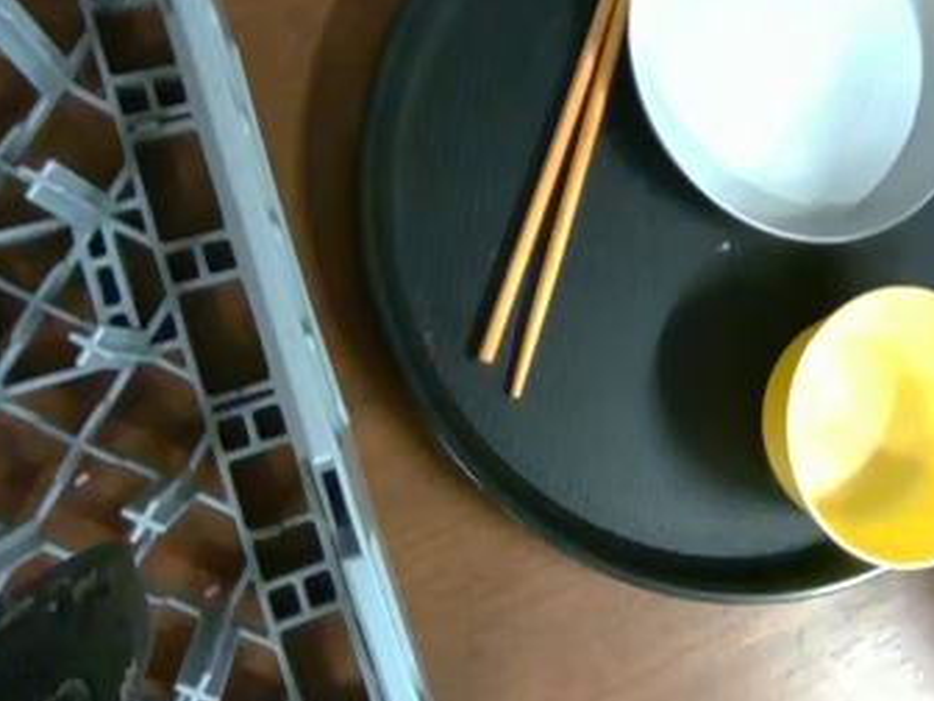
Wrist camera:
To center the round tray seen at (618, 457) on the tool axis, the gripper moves 0.01 metres right and 0.18 metres down.
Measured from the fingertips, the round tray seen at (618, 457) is 0.31 metres away.
